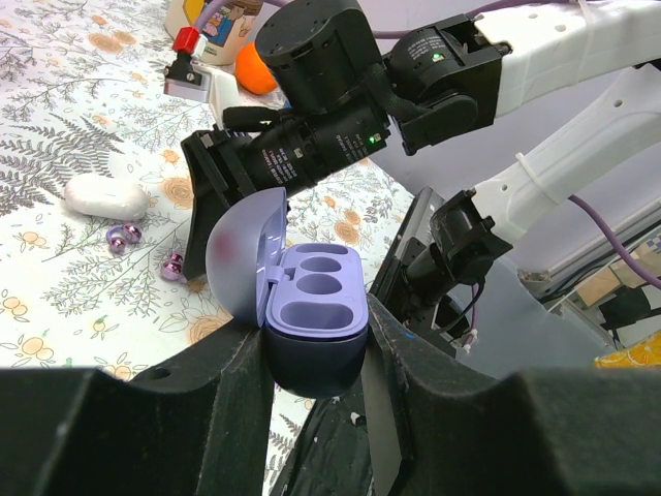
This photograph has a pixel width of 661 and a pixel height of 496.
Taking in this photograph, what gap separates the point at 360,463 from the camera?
1.161ft

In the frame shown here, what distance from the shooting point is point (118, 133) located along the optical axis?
0.440m

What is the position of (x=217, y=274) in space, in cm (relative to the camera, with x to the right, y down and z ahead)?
(-2.8, 0.6, 11.0)

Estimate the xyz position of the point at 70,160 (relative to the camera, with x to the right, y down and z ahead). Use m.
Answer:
(-0.242, -0.087, 0.385)

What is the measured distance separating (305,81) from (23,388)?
25.7 centimetres

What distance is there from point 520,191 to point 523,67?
164 millimetres

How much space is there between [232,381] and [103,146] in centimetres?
42.7

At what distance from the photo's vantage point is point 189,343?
33.6cm

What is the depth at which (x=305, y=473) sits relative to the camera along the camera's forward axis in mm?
323

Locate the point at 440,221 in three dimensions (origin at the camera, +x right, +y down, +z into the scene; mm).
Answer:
(139, -35, 477)

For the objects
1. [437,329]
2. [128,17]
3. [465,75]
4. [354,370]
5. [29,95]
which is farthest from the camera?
[128,17]

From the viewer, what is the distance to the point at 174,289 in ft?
1.178

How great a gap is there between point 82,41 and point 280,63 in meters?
0.406

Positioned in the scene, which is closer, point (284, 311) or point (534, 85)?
point (284, 311)

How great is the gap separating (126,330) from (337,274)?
25.1cm

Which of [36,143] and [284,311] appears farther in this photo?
[36,143]

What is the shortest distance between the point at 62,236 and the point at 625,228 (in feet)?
2.605

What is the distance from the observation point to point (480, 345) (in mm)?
564

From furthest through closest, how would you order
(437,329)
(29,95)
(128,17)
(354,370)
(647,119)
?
(128,17) > (437,329) > (29,95) > (647,119) > (354,370)

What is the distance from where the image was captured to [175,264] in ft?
1.184

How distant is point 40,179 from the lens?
0.355 meters

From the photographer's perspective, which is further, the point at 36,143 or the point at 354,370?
the point at 36,143

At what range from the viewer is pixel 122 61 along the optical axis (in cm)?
52.4
